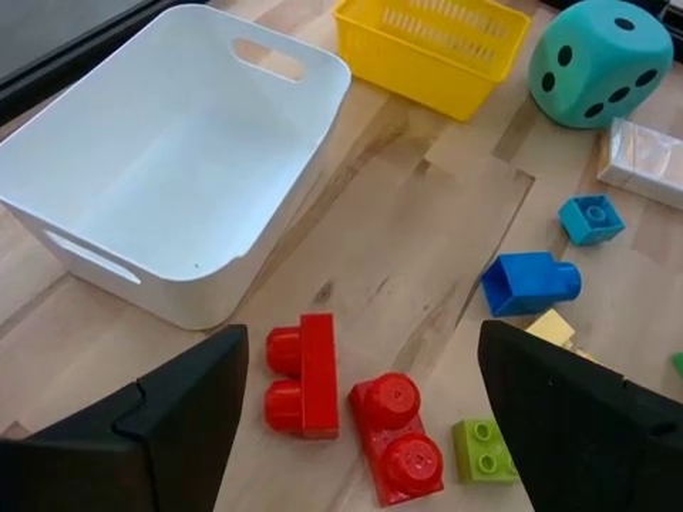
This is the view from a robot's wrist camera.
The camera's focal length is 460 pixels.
Query: From the camera's point of view, which is nearer: the point at (x=369, y=30) or the point at (x=308, y=239)?
Result: The point at (x=308, y=239).
Query: I wonder if the point at (x=379, y=364) is further away from the camera than the point at (x=475, y=194).
Result: No.
Query: what is distance of the point at (x=63, y=300) to the camera
Result: 11 inches.
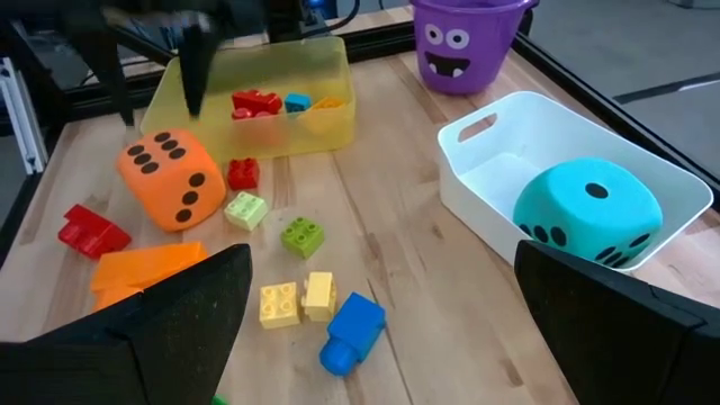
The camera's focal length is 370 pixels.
Query: From the camera's point of view, which is nearer: the point at (x=161, y=45) or the point at (x=399, y=234)?
Result: The point at (x=399, y=234).
Query: I wonder if the point at (x=289, y=360) is further away from the camera than the point at (x=249, y=210).
Result: No.
Query: what is distance of the point at (x=692, y=287) to the camera
Result: 13 inches.
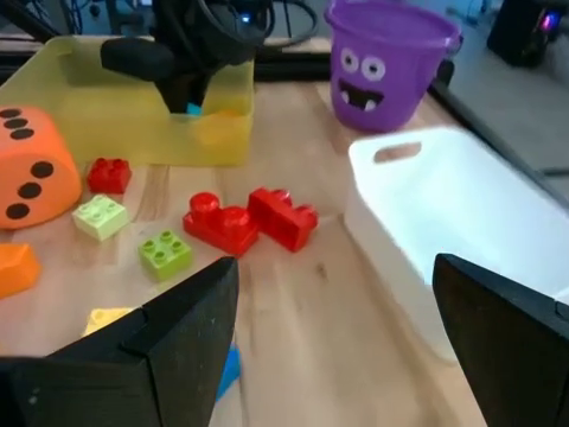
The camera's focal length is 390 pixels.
Query: From the camera's point of view, which is nearer: the point at (x=561, y=70) or the point at (x=199, y=93)?
Result: The point at (x=199, y=93).
Query: I wonder if the point at (x=467, y=358) is further away from the camera than the point at (x=517, y=26).
Result: No.
Query: what is distance of the point at (x=166, y=126) to the camera
Result: 16 inches.
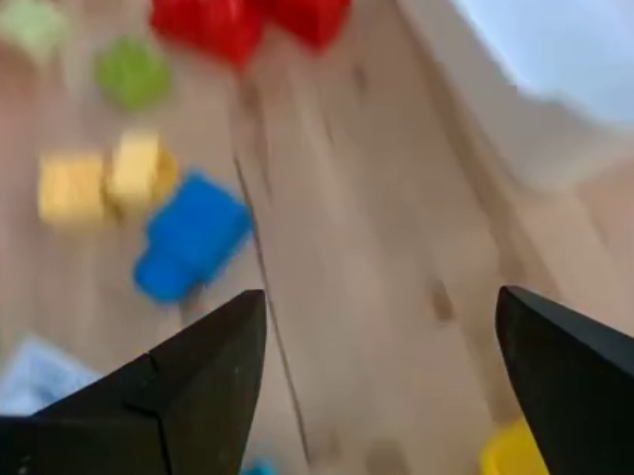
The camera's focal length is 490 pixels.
Query: From the camera's point of view, which is nearer: the point at (x=234, y=81) or the point at (x=324, y=246)?
Result: The point at (x=324, y=246).
Query: I wonder if the point at (x=111, y=186) is further away from the camera than the point at (x=511, y=5).
Result: No.
Query: what is distance of the point at (x=218, y=292) to the camera
Result: 10 inches.
